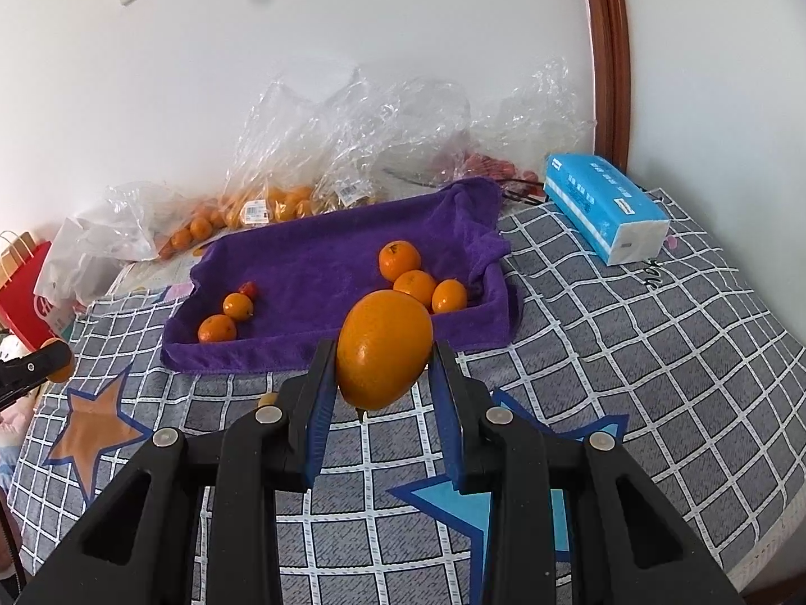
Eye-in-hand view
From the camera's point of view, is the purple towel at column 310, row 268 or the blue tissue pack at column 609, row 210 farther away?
The purple towel.
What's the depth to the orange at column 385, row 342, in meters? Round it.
Approximately 0.10 meters.
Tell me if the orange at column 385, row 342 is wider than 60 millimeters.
No.
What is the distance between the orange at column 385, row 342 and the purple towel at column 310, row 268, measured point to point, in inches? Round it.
Approximately 12 inches.
